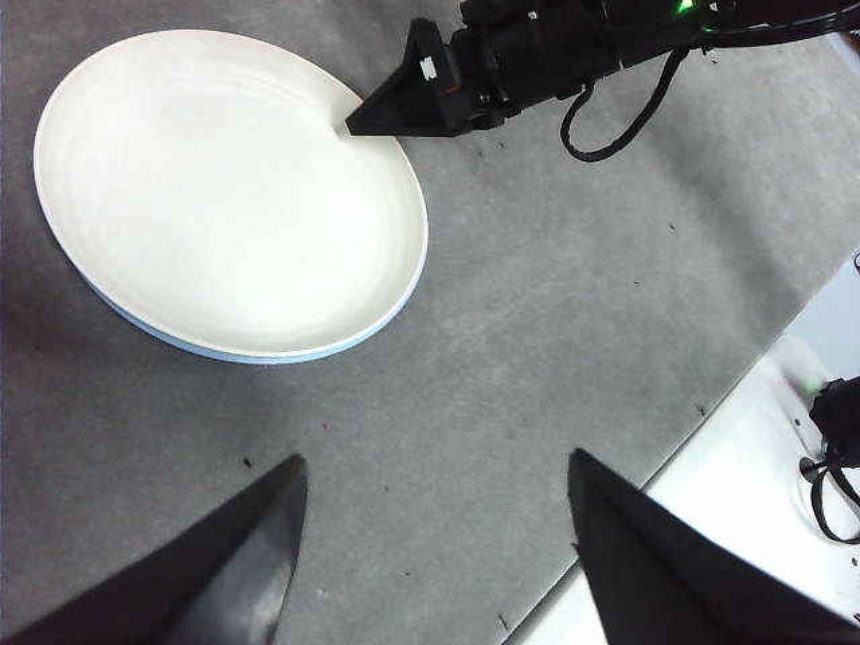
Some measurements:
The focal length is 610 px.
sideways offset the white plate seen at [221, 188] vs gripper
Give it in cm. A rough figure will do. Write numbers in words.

thirteen centimetres to the left

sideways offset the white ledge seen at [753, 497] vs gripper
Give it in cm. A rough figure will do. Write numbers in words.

twenty-two centimetres to the right

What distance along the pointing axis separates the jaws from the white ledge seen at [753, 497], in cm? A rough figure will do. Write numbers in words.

twenty-six centimetres

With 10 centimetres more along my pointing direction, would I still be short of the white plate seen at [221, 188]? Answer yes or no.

yes

